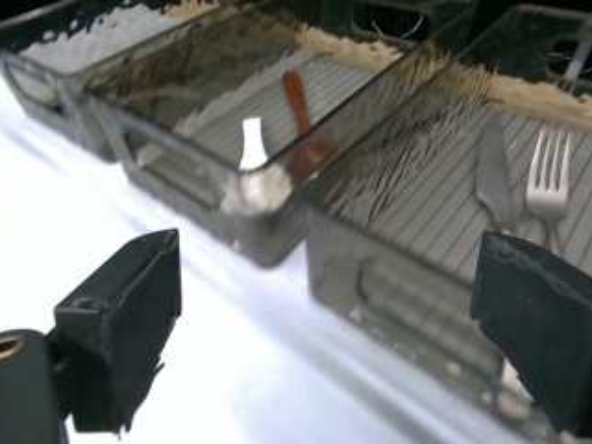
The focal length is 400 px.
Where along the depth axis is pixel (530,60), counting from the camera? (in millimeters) 314 mm
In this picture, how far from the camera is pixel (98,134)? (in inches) 12.0 in
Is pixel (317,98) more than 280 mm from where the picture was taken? yes
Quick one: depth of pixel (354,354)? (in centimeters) 20.0 cm
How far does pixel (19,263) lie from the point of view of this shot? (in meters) 0.257 m
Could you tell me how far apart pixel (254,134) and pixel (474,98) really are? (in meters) 0.179 m
